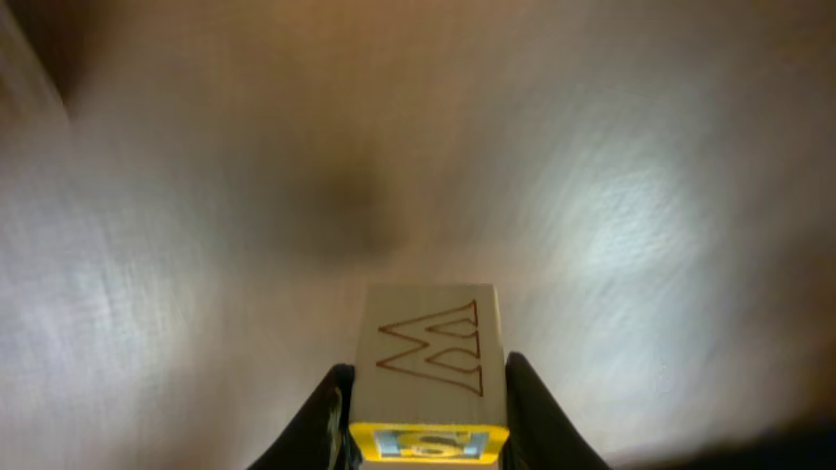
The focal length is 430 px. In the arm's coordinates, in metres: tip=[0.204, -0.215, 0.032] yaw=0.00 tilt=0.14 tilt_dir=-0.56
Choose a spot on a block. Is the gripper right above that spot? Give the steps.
Block: pixel (427, 393)
Where the gripper would land: (414, 385)
Offset right in the picture ≈ 0.001 m
Offset up in the picture ≈ 0.012 m
Picture right, in the arm's axes = (cos(yaw), sin(yaw)) = (cos(0.00), sin(0.00)) = (1.000, 0.000)
Picture up, in the arm's axes = (-sin(yaw), cos(yaw)) = (0.000, 1.000)
Move = offset right × picture right + offset up × picture up = 0.001 × (1.000, 0.000) + 0.012 × (0.000, 1.000) = (0.001, 0.012) m
Target = tip + move = (0.204, -0.215) + (0.001, 0.012) = (0.205, -0.203) m
Length of the move = √(0.001² + 0.012²) = 0.012 m
Lined up (within 0.02 m)? 0.012 < 0.02, so yes
